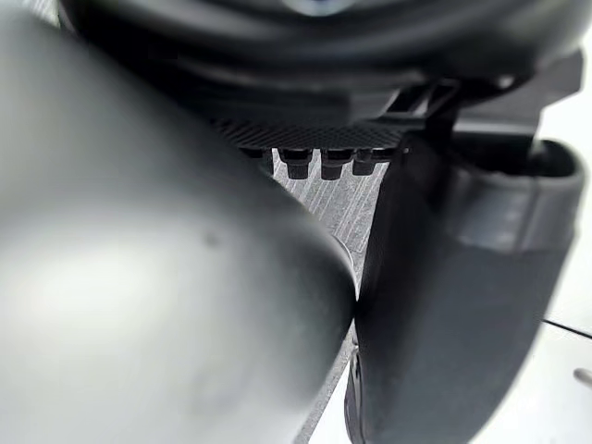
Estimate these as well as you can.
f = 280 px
<question>Give me the direct distance from the spot at pixel (296, 239) to the spot at pixel (525, 279). Report lengths in millimeters. Use a full sentence.</question>
<answer>Measured point to point, the spot at pixel (296, 239) and the spot at pixel (525, 279) are 42mm apart.</answer>
<question>What's the distance from my viewpoint to the spot at pixel (302, 268)? Report lengths in millimeters. Use a full sentence.</question>
<answer>The spot at pixel (302, 268) appears at a camera distance of 62mm.</answer>
<question>Would the spot at pixel (296, 239) be farther from the viewpoint than the spot at pixel (85, 202)? Answer yes or no.</question>
<answer>Yes</answer>
<question>From this vantage point, how far off is the spot at pixel (504, 386)? Report lengths in millimeters. Use a full sentence.</question>
<answer>From the lens, the spot at pixel (504, 386) is about 53mm away.</answer>
